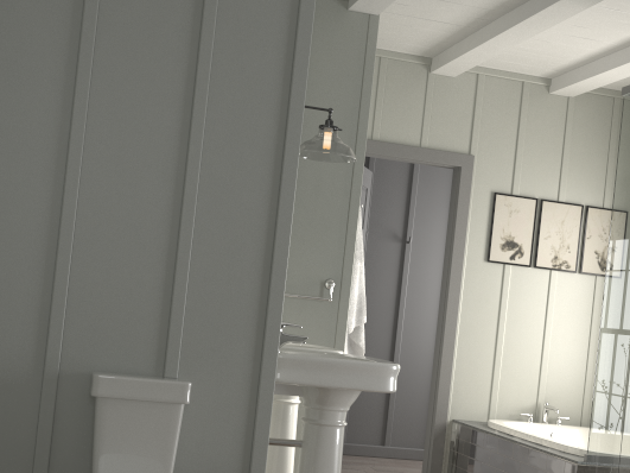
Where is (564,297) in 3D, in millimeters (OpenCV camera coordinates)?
(1679, 413, 7045)

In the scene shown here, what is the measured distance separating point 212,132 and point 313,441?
1.28 meters

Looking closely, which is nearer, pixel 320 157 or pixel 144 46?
pixel 144 46

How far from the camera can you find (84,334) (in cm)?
355

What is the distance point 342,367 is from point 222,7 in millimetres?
1372

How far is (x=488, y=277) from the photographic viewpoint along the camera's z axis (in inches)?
272

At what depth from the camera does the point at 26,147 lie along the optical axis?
3537mm

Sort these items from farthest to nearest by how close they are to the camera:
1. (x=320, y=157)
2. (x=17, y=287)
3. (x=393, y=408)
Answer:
1. (x=393, y=408)
2. (x=320, y=157)
3. (x=17, y=287)

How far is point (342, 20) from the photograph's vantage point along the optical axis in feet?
18.6

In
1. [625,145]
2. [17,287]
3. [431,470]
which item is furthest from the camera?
[431,470]

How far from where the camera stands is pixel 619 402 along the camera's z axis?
498 centimetres

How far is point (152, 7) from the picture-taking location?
144 inches

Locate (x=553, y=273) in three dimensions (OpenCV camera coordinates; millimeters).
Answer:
(1600, 252, 7023)

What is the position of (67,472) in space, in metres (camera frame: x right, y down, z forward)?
(-0.84, 0.80, 3.52)

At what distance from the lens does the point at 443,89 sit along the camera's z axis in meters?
6.90

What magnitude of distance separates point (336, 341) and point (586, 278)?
2.31 m

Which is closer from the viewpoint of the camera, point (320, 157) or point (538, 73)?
point (320, 157)

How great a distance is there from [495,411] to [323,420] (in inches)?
120

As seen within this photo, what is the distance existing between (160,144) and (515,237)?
3819 mm

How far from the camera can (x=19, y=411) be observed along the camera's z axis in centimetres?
349

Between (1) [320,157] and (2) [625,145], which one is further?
(2) [625,145]

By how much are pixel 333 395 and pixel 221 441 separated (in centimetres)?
59

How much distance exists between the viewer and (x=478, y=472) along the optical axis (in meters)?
6.31
